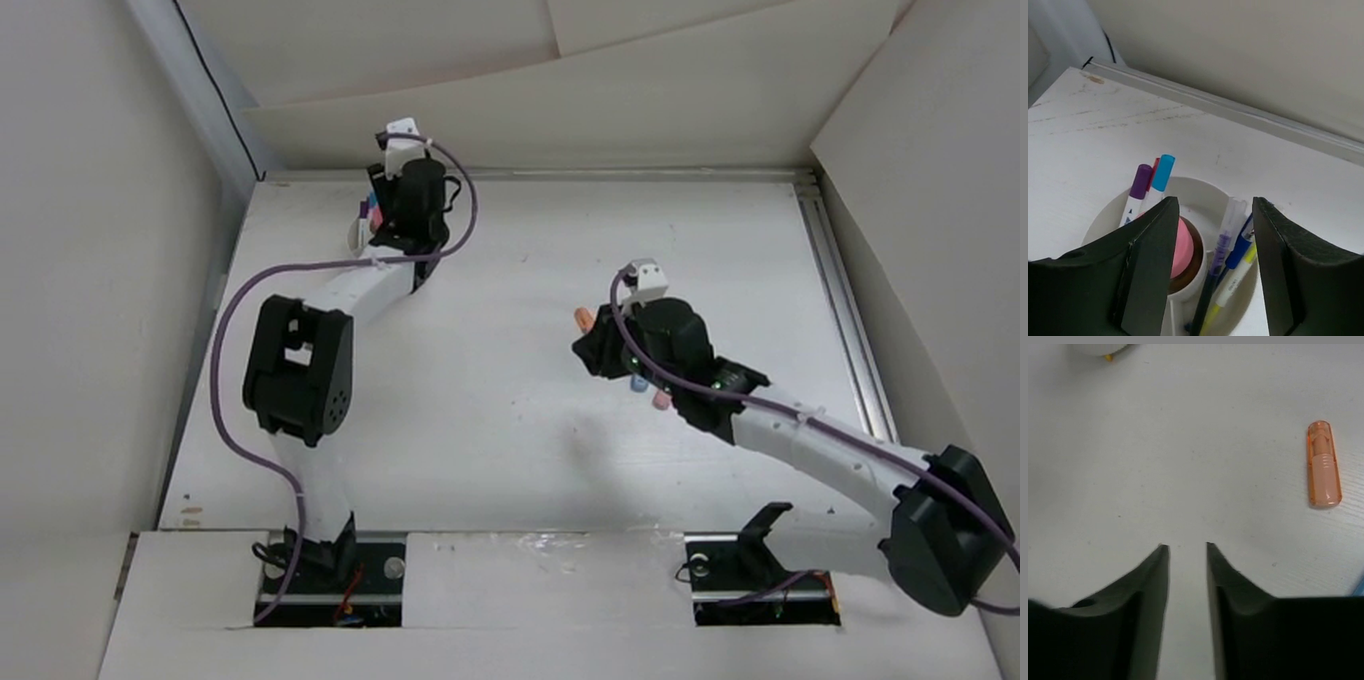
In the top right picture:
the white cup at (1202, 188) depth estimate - 10.0 in
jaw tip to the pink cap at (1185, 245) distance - 1.7 in
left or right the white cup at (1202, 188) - left
